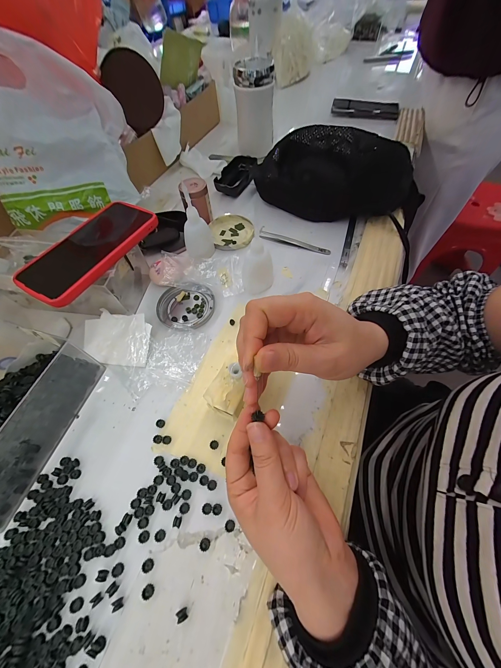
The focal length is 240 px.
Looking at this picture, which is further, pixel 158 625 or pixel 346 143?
pixel 346 143

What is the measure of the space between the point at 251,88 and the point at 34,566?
711mm

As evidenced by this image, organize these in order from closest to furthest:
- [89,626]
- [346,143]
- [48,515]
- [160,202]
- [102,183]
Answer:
[89,626], [48,515], [346,143], [102,183], [160,202]

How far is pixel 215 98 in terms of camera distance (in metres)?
0.602

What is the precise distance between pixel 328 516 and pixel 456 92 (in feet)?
2.702

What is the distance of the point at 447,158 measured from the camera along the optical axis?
1.882 ft

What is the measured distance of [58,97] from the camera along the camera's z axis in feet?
1.068

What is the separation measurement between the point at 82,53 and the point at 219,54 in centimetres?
57.4

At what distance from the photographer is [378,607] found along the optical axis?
0.531ft

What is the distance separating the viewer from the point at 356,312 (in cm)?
25.7

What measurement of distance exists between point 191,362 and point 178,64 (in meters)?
0.601

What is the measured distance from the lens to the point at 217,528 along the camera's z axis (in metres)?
0.216

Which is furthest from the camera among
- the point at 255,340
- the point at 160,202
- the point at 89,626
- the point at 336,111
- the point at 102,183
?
the point at 336,111

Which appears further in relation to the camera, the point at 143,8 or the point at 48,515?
the point at 143,8

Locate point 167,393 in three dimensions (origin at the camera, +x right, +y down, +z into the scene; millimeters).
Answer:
(-97, 70, 278)

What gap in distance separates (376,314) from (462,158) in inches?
25.17

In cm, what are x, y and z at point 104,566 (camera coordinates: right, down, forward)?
(-12.5, 20.0, 20.5)

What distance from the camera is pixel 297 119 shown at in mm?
799

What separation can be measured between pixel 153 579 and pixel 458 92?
937 millimetres

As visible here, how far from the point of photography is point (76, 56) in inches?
12.90

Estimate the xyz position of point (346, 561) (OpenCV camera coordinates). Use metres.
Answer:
(0.068, 0.161, 0.169)

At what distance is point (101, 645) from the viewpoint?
0.181 meters

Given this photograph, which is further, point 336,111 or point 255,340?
point 336,111
